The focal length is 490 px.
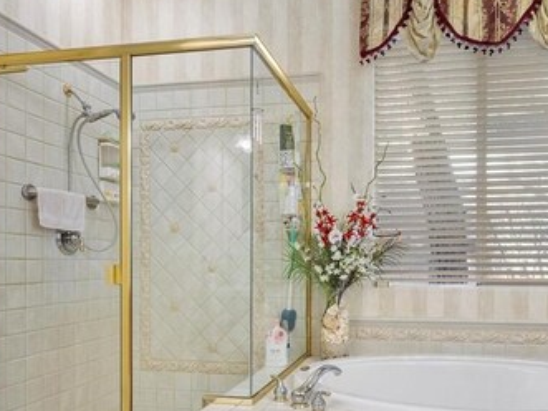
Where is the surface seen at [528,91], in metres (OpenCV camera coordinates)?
(1.35, -0.59, 2.56)

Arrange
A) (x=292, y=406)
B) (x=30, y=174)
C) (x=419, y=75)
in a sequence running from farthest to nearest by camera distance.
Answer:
(x=419, y=75)
(x=30, y=174)
(x=292, y=406)

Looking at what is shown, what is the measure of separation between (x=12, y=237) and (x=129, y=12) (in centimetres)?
166

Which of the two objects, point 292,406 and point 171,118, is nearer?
point 292,406

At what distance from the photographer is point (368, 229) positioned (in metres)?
2.49

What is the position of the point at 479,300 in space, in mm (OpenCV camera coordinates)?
(1094, 507, 2498)

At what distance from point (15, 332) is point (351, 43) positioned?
2.20m

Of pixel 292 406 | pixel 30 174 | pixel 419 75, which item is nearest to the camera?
pixel 292 406

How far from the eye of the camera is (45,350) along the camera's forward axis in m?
2.32

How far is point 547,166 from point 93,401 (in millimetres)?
2489

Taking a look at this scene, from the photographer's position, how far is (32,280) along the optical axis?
2.29m

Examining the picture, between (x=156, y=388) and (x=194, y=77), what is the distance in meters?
1.37

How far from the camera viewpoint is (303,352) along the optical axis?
254 centimetres

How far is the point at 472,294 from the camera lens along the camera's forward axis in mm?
2514

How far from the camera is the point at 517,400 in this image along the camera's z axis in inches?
85.0

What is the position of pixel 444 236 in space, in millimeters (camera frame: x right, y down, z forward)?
(929, 169, 2598)

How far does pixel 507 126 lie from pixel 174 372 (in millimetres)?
2094

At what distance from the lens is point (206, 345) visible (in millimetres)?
2271

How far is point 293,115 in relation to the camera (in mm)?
2571

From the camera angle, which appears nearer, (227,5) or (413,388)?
(413,388)

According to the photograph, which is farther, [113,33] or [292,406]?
[113,33]

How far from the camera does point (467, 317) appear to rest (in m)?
2.50

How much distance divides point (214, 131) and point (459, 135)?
131 cm
